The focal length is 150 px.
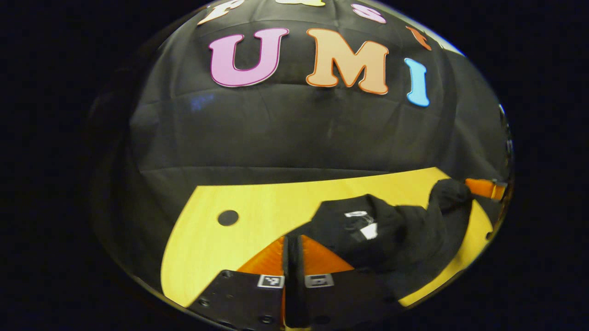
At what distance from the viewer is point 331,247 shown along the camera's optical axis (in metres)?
0.204

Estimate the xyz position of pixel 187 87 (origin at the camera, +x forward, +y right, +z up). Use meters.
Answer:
(0.337, -0.384, 0.328)

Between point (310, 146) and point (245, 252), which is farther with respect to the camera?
point (310, 146)

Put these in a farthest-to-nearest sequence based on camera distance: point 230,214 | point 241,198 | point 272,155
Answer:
1. point 272,155
2. point 241,198
3. point 230,214

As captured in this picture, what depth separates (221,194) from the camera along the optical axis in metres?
0.340

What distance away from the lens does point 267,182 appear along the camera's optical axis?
56.2cm

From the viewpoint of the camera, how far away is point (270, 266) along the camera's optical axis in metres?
0.075

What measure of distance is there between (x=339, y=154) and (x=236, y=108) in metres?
0.413

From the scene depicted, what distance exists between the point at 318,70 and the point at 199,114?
0.427 m

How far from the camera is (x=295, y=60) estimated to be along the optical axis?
0.341m

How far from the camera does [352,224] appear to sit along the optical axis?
0.825 feet

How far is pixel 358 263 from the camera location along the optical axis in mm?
165

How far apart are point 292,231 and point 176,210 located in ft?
2.366

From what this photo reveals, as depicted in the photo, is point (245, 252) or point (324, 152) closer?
point (245, 252)

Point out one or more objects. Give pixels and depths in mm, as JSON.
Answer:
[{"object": "white neck tag", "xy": [368, 230], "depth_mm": 237}, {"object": "yellow wooden table", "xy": [207, 248], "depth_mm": 195}, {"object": "black garment", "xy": [391, 239], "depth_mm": 200}]

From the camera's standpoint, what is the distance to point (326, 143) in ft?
1.656

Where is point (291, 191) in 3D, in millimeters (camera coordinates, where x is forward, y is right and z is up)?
(373, -9, -73)

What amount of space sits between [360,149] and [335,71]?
34.9 cm
